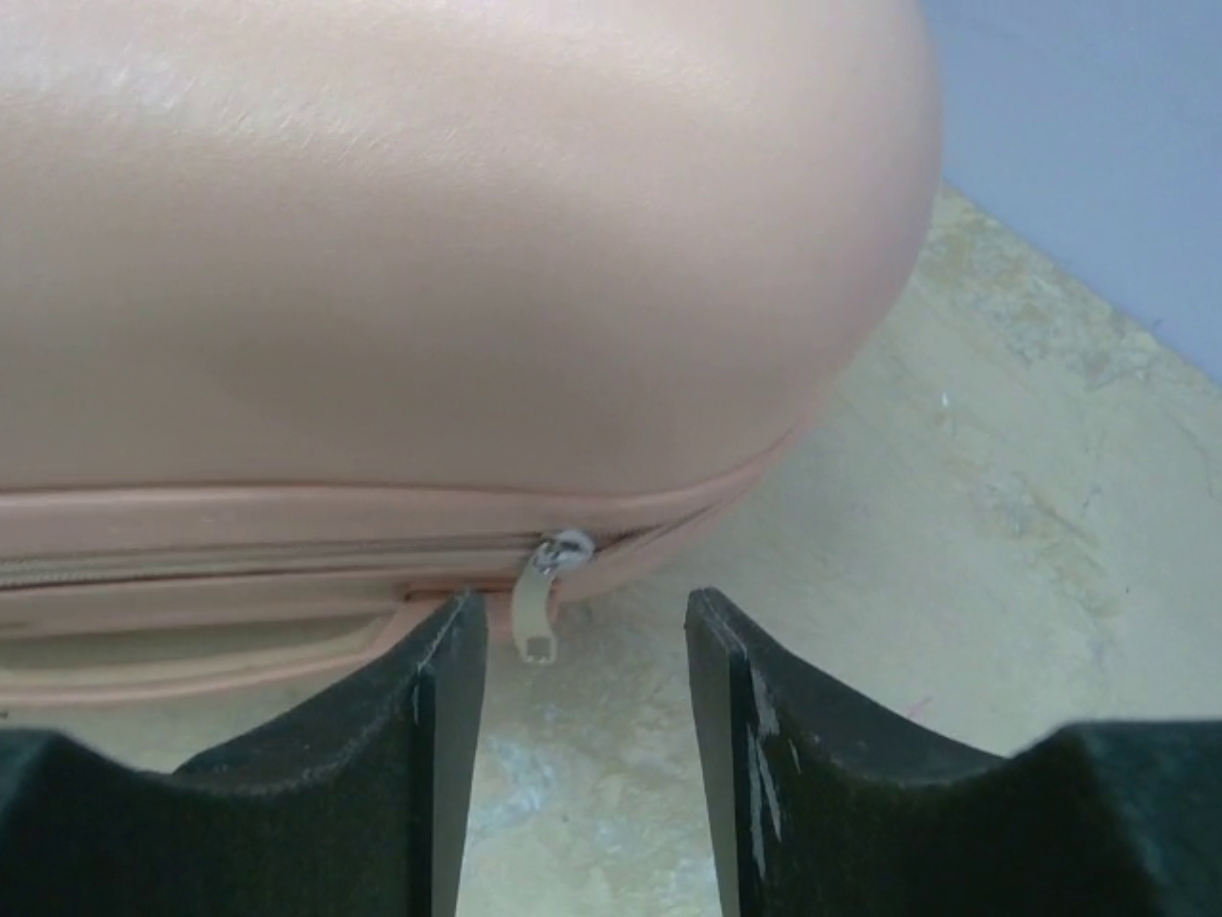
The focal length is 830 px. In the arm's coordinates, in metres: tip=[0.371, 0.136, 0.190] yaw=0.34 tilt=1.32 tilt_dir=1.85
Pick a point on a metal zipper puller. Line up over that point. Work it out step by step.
Metal zipper puller: at (562, 553)
Where the gripper would land: (476, 771)
Error right in the image ≈ 0.004 m
Error up in the image ≈ 0.033 m
Image right, in the arm's axes = (cos(yaw), sin(yaw)) = (cos(0.34), sin(0.34)) = (0.943, 0.333)
Image up, in the arm's axes = (-sin(yaw), cos(yaw)) = (-0.333, 0.943)
Move = error right × image right + error up × image up = 0.004 × (0.943, 0.333) + 0.033 × (-0.333, 0.943) = (-0.007, 0.032) m
Goal = tip + move = (0.371, 0.136) + (-0.007, 0.032) = (0.364, 0.168) m
Distance to move = √((-0.007)² + 0.032²) = 0.033 m
Lined up before the move (within 0.02 m)? 0.033 ≥ 0.02, so no
